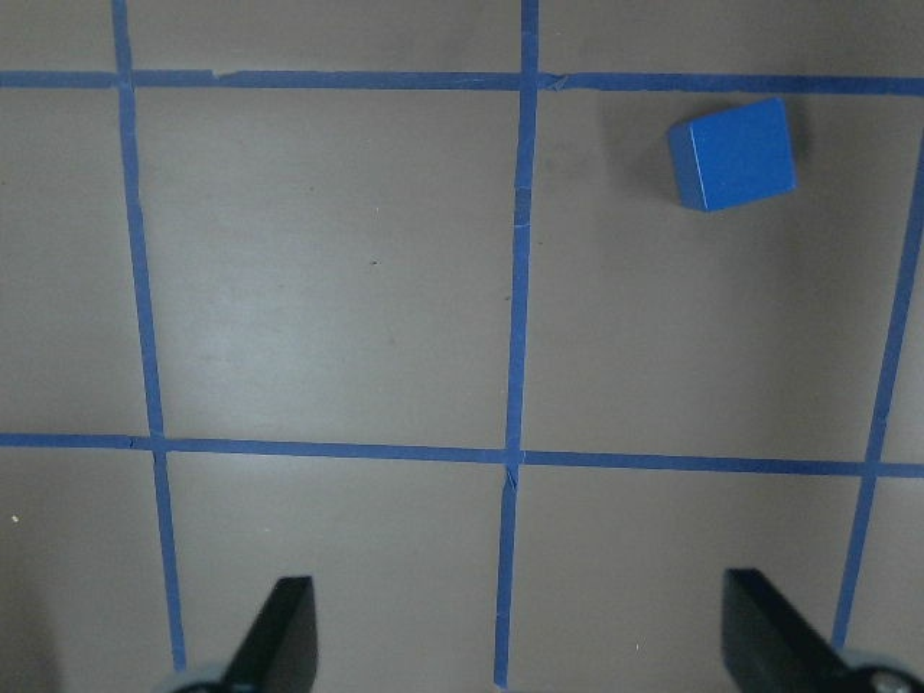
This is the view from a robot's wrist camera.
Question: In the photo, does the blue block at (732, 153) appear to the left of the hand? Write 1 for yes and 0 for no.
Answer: 0

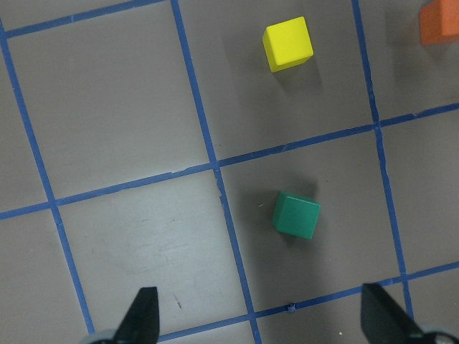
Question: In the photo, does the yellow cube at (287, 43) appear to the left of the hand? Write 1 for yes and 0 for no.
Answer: 0

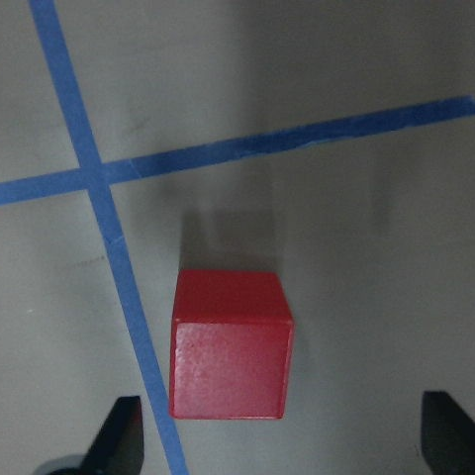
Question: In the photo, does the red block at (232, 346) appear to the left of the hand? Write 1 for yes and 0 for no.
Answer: 1

